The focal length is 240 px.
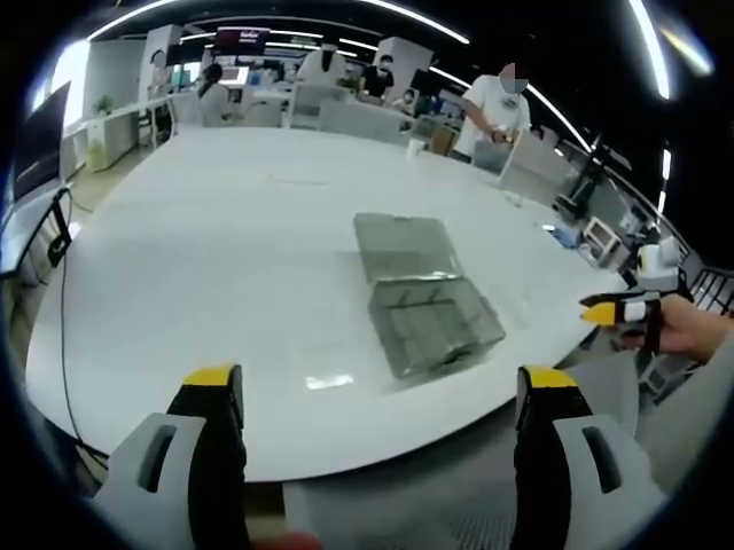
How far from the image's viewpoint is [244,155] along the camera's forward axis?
62.4cm

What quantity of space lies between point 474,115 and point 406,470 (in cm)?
177.6

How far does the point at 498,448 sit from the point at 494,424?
0.036 meters

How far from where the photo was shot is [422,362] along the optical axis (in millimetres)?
287

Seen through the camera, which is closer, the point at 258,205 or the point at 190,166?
the point at 258,205

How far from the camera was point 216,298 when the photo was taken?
266 mm

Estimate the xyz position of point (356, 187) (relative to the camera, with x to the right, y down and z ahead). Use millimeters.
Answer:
(-54, -208, 617)

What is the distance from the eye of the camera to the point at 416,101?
3.149m

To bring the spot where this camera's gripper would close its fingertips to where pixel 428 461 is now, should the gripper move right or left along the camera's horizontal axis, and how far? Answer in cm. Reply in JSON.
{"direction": "right", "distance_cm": 5.9}

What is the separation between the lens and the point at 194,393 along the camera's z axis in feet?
0.213

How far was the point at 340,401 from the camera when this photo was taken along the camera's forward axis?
226 mm

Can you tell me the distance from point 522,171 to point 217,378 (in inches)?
57.61

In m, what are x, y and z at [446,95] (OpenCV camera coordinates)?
(1.254, -3.049, 3.443)

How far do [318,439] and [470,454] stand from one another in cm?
17.8

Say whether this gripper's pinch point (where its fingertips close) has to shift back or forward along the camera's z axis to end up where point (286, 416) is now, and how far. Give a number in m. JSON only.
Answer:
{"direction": "forward", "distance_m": 0.072}

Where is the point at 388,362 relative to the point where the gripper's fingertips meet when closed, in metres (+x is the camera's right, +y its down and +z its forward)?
(0.017, 0.065, 0.153)

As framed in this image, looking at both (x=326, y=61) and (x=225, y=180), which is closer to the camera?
(x=225, y=180)

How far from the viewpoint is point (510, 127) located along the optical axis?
51.58 inches

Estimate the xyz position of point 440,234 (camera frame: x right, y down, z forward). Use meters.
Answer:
(0.113, -0.056, 0.414)

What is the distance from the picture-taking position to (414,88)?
309.3cm

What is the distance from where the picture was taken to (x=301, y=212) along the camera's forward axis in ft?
1.510

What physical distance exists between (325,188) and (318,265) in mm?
274

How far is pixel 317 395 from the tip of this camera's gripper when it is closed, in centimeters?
14.3

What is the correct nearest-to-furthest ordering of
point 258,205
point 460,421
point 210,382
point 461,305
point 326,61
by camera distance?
point 210,382
point 460,421
point 461,305
point 258,205
point 326,61

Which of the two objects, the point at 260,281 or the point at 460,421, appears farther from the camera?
the point at 260,281

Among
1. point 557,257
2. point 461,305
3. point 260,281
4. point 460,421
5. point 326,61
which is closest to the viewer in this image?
point 460,421

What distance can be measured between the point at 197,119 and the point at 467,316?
2154 mm
